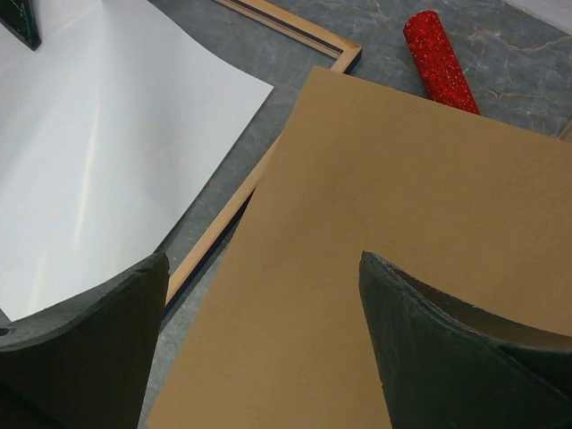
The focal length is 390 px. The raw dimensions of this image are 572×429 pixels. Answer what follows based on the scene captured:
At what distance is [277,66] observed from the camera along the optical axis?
47.7cm

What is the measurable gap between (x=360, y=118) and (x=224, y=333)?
9.88 inches

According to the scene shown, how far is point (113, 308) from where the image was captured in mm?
94

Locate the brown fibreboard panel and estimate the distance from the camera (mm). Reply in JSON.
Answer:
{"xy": [424, 223], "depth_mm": 358}

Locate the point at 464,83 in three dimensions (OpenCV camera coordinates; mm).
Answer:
(182, -134, 404)

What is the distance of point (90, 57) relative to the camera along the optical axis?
1.435ft

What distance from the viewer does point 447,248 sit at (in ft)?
1.150

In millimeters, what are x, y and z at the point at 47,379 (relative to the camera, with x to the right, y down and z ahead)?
(-42, 29, 66)

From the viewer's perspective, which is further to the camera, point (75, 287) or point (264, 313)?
point (75, 287)

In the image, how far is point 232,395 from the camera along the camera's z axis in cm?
36.2

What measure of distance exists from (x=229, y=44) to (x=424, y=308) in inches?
19.01

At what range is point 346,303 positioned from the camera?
1.178 feet

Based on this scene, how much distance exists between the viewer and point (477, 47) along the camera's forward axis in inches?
17.93

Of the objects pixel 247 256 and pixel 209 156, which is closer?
pixel 247 256

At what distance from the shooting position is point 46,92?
450 millimetres

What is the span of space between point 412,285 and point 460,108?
34.5 centimetres

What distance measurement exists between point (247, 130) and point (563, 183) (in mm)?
314

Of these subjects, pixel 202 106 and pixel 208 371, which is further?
pixel 202 106
